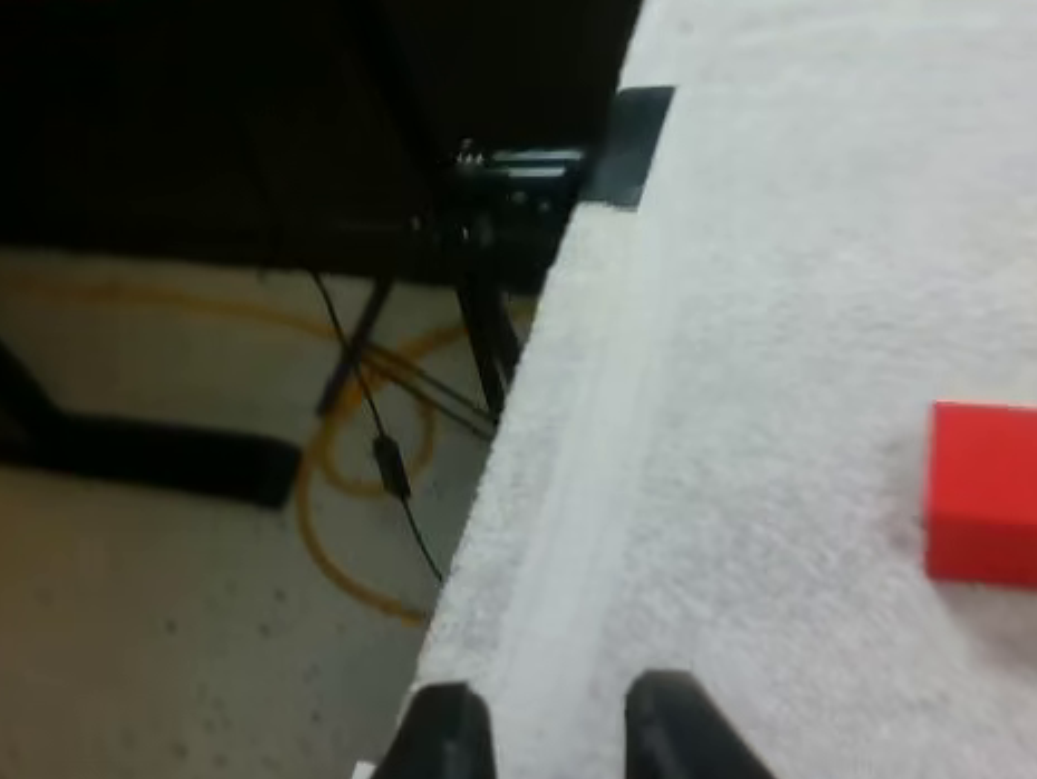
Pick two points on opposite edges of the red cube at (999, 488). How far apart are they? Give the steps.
True size ≈ 5.1 cm
Edge pixels: (993, 581), (1005, 407)
Size in the image = √((1005 − 993)² + (581 − 407)²) = 174 px
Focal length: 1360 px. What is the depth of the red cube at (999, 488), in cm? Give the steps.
Distance from the camera = focal length × true size ÷ size in the image = 1360 × 5.1 ÷ 174 = 39.9 cm
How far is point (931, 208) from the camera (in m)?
0.502
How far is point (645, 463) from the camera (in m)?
0.466
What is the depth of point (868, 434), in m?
0.451
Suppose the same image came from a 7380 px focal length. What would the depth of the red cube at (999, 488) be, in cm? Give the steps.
Distance from the camera = focal length × true size ÷ size in the image = 7380 × 5.1 ÷ 174 = 216.3 cm
